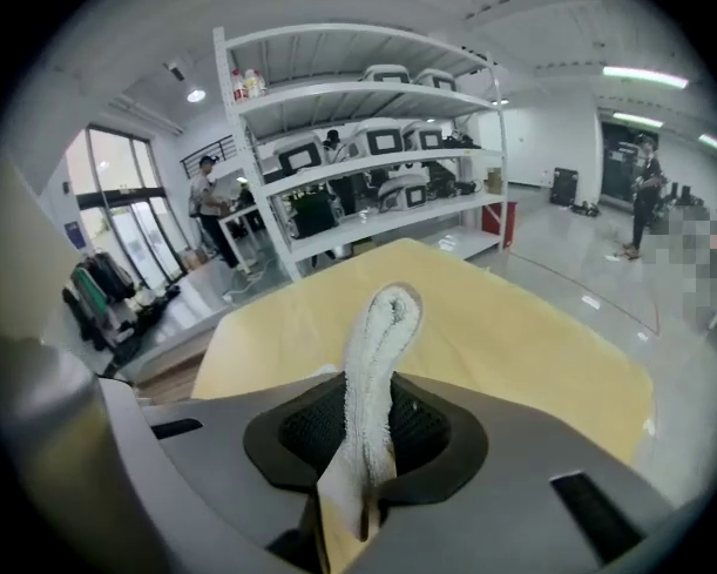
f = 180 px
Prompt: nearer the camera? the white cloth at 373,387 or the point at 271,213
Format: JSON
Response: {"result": "white cloth at 373,387"}

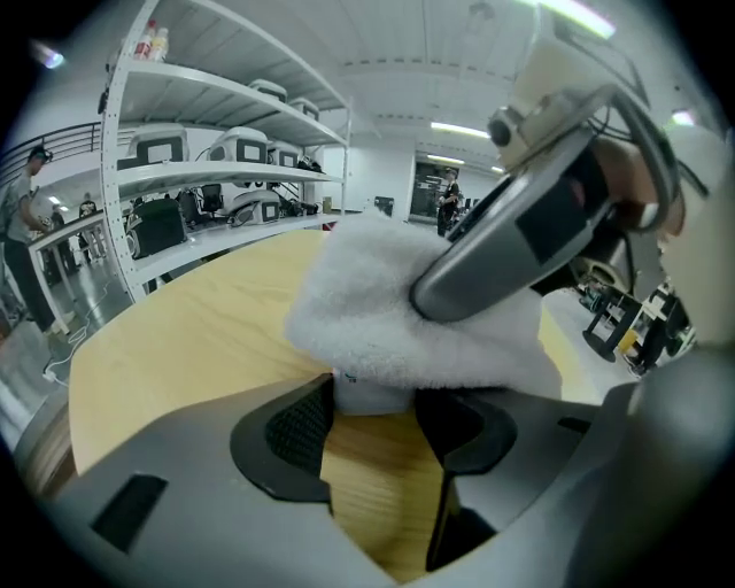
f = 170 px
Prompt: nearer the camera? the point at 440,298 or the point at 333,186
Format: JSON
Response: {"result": "point at 440,298"}

